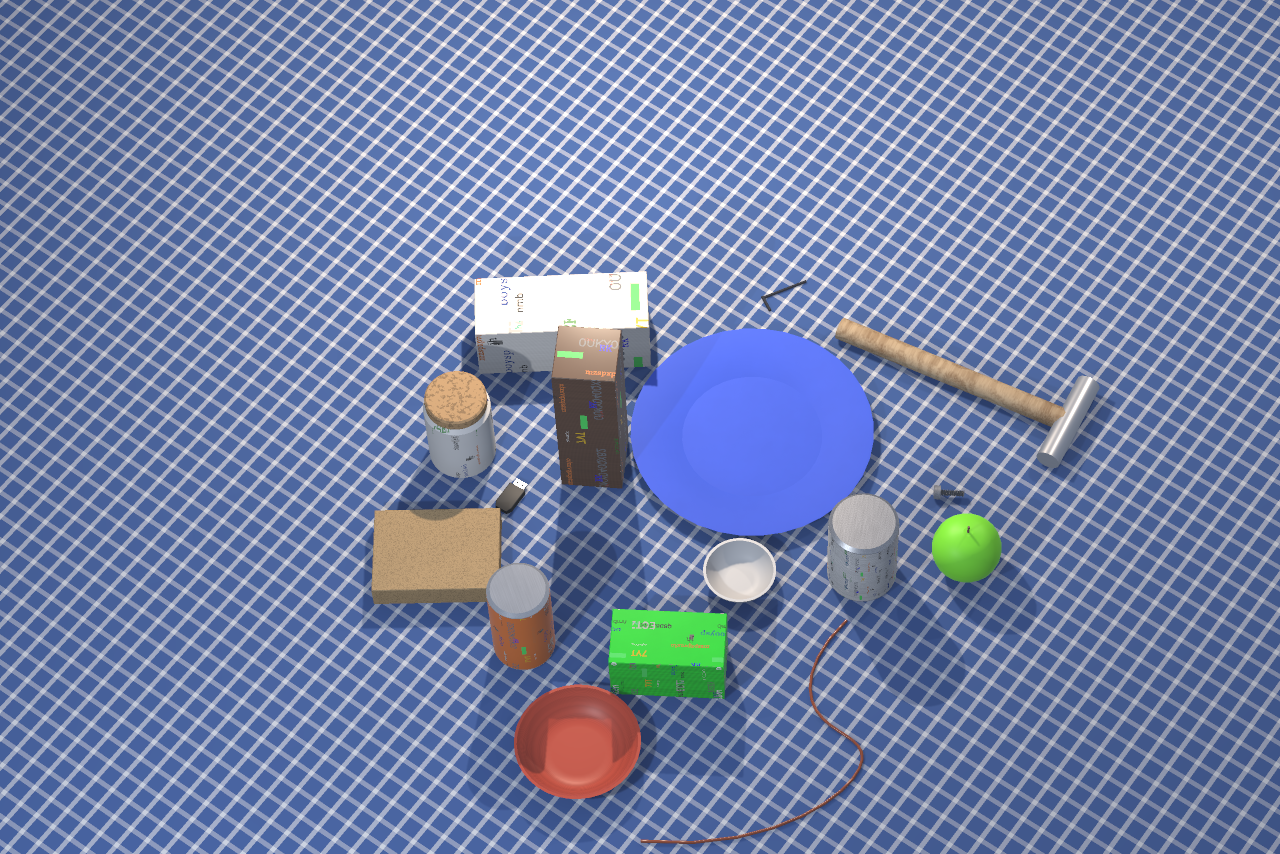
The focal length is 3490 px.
The estimated depth of the jar seen at 459,424 from the camera is 3.73m.
The estimated depth of the box seen at 549,303 from the camera is 3.84m.
The estimated depth of the plug seen at 511,496 from the camera is 3.80m.
The estimated depth of point 1015,124 from the camera is 4.05m.
The estimated depth of point 947,368 from the camera is 3.85m.
